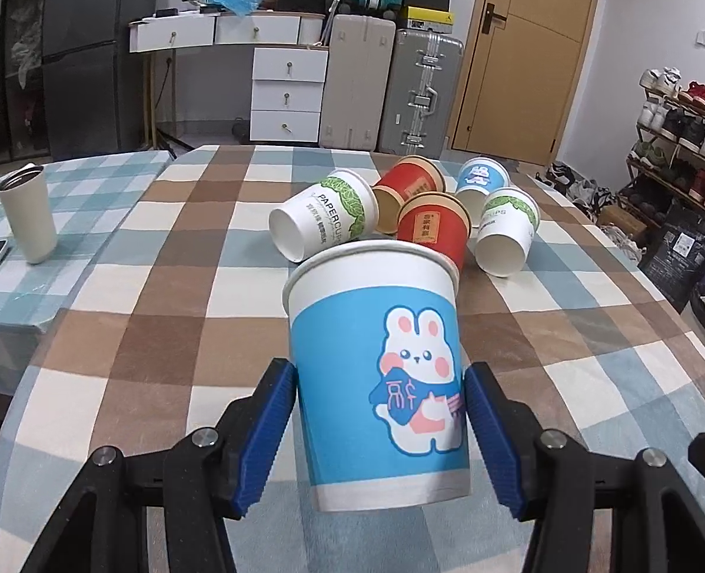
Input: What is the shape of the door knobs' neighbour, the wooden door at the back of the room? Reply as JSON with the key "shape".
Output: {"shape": "rectangular"}
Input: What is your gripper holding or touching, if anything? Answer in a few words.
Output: A blue and white paper cup
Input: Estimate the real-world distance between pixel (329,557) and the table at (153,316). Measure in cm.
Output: Approx. 23.2 cm
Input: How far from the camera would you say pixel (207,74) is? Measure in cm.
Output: Approx. 194.8 cm
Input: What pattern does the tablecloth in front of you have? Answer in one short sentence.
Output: The tablecloth has a checked pattern.
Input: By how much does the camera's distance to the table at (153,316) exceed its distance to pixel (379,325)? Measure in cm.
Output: Approx. 17.1 cm
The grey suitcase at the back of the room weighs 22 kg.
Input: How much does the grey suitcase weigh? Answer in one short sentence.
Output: The grey suitcase weighs 22 kg.
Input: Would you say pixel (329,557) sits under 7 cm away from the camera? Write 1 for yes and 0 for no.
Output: 0
